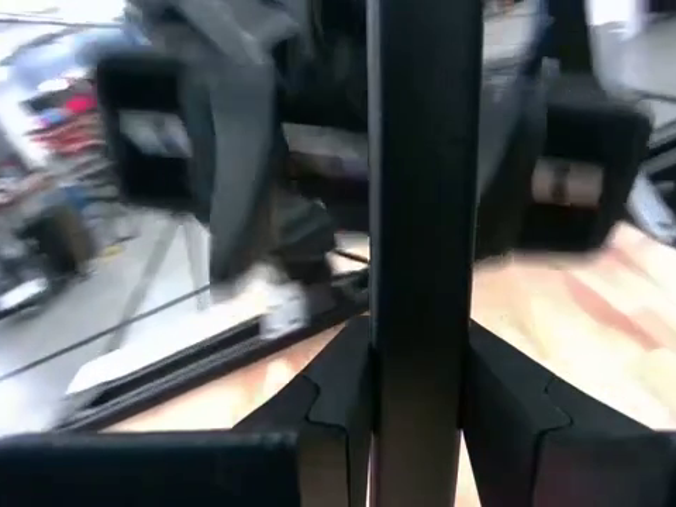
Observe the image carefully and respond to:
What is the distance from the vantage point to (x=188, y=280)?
120.62 inches

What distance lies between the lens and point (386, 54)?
0.072 metres

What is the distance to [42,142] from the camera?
4.443 meters

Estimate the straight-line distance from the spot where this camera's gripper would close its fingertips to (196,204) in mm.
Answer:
96

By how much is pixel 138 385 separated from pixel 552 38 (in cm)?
63.6

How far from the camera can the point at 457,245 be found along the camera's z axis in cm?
7.9

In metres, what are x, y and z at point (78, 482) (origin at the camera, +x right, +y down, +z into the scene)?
(-0.021, 0.019, 0.038)

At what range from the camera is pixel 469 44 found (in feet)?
0.231

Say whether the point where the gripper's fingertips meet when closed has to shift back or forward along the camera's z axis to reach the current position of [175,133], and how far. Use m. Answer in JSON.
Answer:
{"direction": "forward", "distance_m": 0.049}

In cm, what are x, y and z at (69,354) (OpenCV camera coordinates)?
(-160.8, 60.7, 284.3)

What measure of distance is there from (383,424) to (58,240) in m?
4.415

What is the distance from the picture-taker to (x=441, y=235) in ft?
0.257

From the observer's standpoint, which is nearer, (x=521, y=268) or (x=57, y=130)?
(x=521, y=268)

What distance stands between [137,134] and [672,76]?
11.456ft

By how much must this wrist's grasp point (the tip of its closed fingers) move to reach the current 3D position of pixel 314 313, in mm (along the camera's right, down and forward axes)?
(-46, 53, 453)

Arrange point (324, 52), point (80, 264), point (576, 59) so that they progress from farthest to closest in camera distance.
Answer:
point (80, 264)
point (576, 59)
point (324, 52)

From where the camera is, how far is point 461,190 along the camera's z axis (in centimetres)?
7.7

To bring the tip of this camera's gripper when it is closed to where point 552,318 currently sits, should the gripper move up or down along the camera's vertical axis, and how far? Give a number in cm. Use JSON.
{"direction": "down", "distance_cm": 4.4}

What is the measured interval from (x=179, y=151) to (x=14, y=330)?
13.564ft

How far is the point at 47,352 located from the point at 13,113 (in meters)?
2.545

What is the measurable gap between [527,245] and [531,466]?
0.119 meters

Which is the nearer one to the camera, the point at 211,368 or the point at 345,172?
the point at 345,172

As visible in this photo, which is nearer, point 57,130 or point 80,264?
point 80,264

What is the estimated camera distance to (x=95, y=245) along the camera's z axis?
410.1 cm

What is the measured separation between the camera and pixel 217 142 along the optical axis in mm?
131

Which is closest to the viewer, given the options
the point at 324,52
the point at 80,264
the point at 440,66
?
the point at 440,66

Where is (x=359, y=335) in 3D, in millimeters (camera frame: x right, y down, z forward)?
(5, 17, 94)
